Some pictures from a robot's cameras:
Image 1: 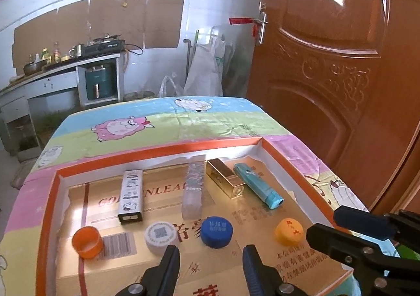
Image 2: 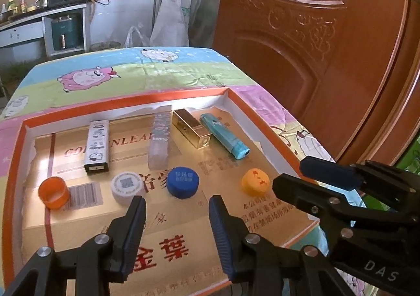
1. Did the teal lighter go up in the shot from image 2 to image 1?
no
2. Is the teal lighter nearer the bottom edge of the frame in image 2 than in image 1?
no
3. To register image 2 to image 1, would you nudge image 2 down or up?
down
